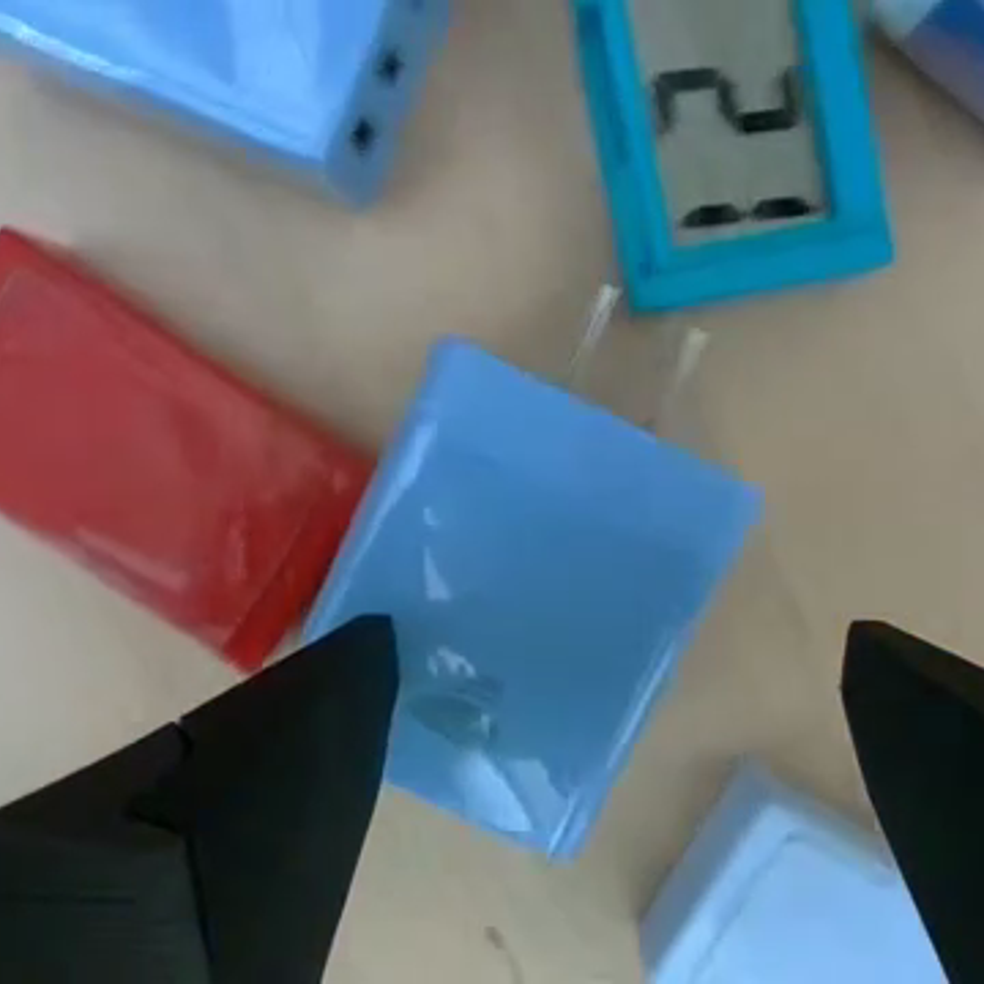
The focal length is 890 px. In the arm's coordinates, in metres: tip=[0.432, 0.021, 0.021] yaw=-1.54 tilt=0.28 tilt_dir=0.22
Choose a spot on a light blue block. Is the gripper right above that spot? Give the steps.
Light blue block: pixel (526, 616)
Spot straight below the gripper: (614, 655)
Gap right in the picture ≈ -0.010 m
Gap up in the picture ≈ 0.005 m
Picture right, in the arm's axes = (cos(yaw), sin(yaw)) = (cos(-1.54), sin(-1.54)) = (0.031, -1.000)
Picture up, in the arm's axes = (-sin(yaw), cos(yaw)) = (1.000, 0.031)
Move = gap right * picture right + gap up * picture up = -0.010 * (0.031, -1.000) + 0.005 * (1.000, 0.031) = (0.005, 0.010) m
Target = tip + move = (0.432, 0.021) + (0.005, 0.010) = (0.437, 0.031) m
Length of the move = sqrt(0.005^2 + 0.010^2) = 0.011 m
Lined up (within 0.02 m)? 0.011 < 0.02, so yes
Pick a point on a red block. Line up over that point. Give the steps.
Red block: pixel (118, 479)
Spot straight below the gripper: (614, 655)
Gap right in the picture ≈ -0.070 m
Gap up in the picture ≈ 0.021 m
Picture right, in the arm's axes = (cos(yaw), sin(yaw)) = (cos(-1.54), sin(-1.54)) = (0.031, -1.000)
Picture up, in the arm's axes = (-sin(yaw), cos(yaw)) = (1.000, 0.031)
Move = gap right * picture right + gap up * picture up = -0.070 * (0.031, -1.000) + 0.021 * (1.000, 0.031) = (0.019, 0.071) m
Target = tip + move = (0.432, 0.021) + (0.019, 0.071) = (0.451, 0.092) m
Length of the move = sqrt(0.019^2 + 0.071^2) = 0.073 m
Lined up to begin with (within 0.02 m)? 0.073 >= 0.02, so no
